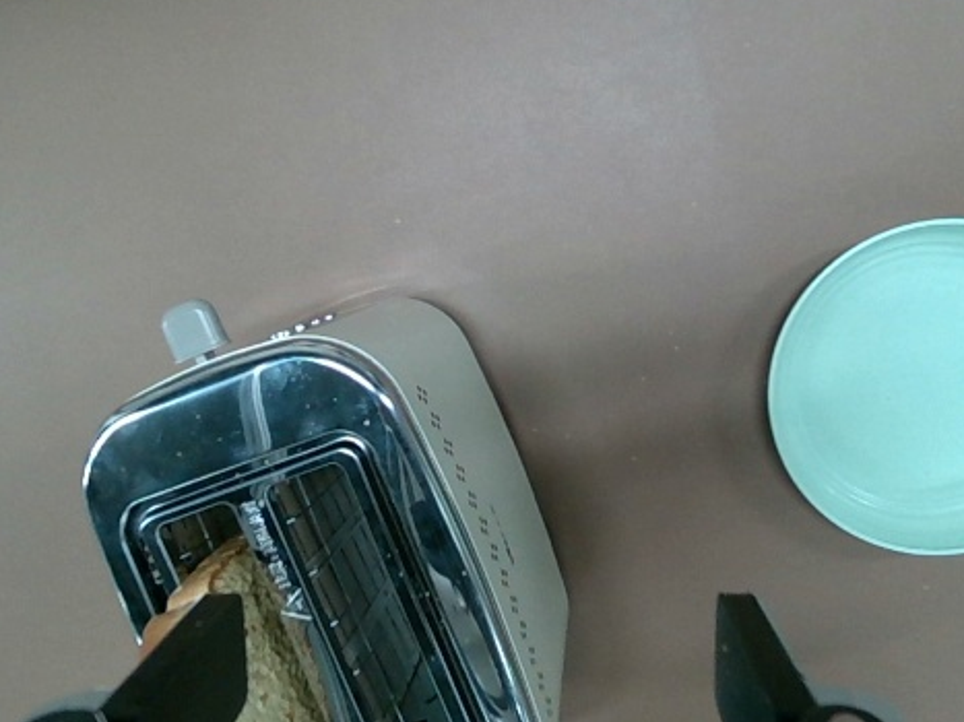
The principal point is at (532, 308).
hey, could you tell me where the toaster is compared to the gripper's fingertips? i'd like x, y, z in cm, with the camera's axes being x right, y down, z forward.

(-6.6, -0.8, 16.0)

